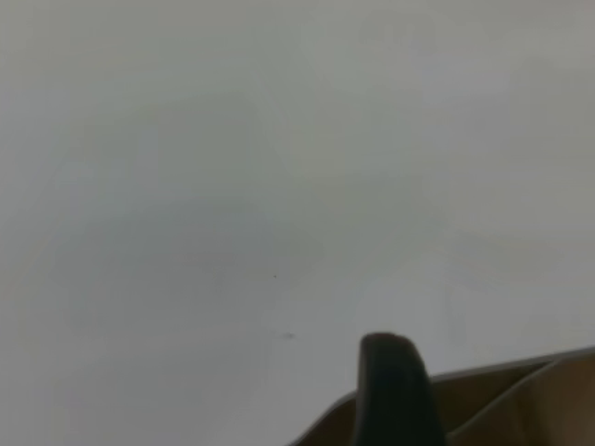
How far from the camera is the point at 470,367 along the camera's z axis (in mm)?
472

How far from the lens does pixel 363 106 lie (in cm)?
53.7

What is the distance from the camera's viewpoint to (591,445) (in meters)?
1.376

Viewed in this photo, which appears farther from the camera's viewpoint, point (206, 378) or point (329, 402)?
point (206, 378)

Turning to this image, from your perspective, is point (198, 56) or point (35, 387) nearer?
point (35, 387)

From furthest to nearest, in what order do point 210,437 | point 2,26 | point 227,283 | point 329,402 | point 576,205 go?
point 2,26 → point 576,205 → point 227,283 → point 210,437 → point 329,402

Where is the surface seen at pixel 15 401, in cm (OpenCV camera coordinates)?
(-15.1, 9.6, 44.9)

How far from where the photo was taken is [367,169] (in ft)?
1.699

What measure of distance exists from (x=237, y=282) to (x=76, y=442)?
122mm

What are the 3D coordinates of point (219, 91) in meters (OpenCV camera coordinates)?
(-0.050, -0.085, 0.537)

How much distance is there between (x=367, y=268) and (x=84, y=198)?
0.174m

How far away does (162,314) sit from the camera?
18.61 inches

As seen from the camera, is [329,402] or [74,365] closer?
[329,402]

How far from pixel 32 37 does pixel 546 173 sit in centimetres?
33.9

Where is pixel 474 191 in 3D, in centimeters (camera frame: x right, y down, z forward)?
(10.7, -1.9, 51.5)

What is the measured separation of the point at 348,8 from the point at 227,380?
0.873 ft

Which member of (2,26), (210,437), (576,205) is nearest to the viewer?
(210,437)

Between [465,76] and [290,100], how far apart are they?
11.5 centimetres

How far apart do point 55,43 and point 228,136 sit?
13.5 cm

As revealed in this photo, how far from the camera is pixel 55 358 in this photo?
0.459 metres

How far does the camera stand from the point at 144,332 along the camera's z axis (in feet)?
1.535

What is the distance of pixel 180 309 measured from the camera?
0.475 meters

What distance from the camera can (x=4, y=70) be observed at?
1.756 ft
